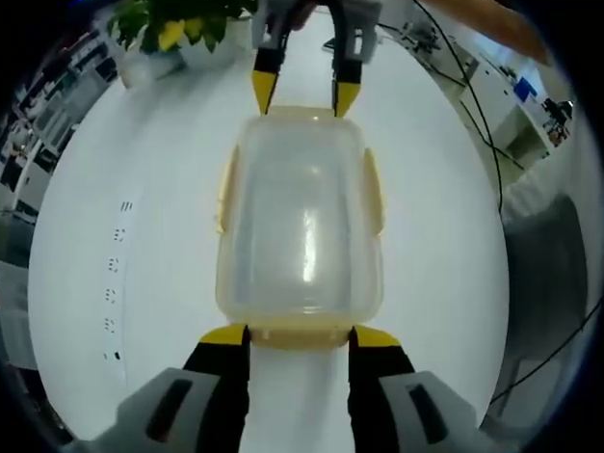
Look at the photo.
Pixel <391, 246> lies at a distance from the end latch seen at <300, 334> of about 15 cm.
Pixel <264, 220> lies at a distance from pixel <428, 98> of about 44 cm.
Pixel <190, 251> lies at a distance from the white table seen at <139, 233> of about 9 cm.
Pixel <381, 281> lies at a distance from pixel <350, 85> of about 19 cm.
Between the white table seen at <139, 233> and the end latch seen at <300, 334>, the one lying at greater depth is the white table.
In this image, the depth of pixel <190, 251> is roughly 19 cm.
